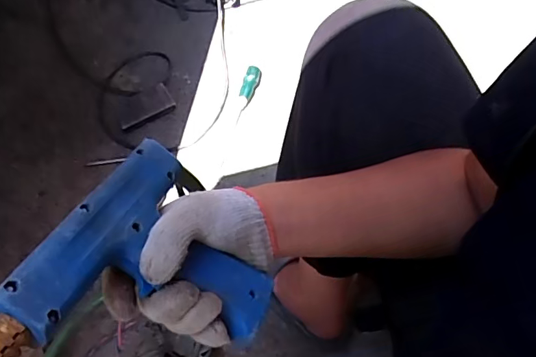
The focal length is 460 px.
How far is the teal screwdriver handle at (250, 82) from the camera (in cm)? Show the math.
Opposite edges: (257, 67), (244, 98)
Physical size ≈ 7.1 cm
Size in the image = √((257 - 244)² + (98 - 67)²) = 34 px
Depth = focal length · physical size / size in the image = 460 · 7.1 / 34 = 96.1 cm
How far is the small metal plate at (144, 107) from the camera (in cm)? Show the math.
Opposite edges: (119, 119), (171, 94)
Physical size ≈ 11.4 cm
Size in the image = √((171 - 119)² + (119 - 94)²) = 58 px
Depth = focal length · physical size / size in the image = 460 · 11.4 / 58 = 90.4 cm
